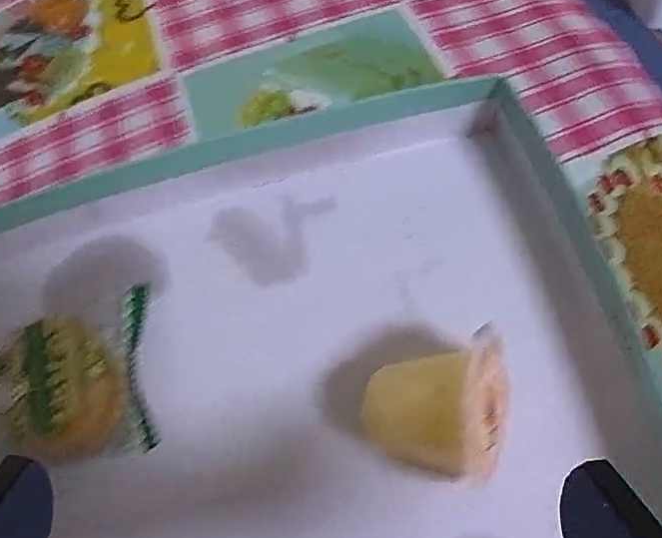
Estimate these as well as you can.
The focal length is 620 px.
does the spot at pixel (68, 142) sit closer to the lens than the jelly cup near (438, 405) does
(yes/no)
No.

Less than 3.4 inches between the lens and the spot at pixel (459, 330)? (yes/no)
No.

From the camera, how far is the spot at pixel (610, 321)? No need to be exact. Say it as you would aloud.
Seven inches.

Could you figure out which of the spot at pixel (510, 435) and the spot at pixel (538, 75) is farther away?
The spot at pixel (538, 75).

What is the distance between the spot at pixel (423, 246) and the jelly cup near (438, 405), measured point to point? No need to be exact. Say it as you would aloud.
Three inches.

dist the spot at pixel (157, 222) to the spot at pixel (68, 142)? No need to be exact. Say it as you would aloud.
Three inches.

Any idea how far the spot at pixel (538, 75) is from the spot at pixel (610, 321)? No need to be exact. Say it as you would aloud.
Five inches.

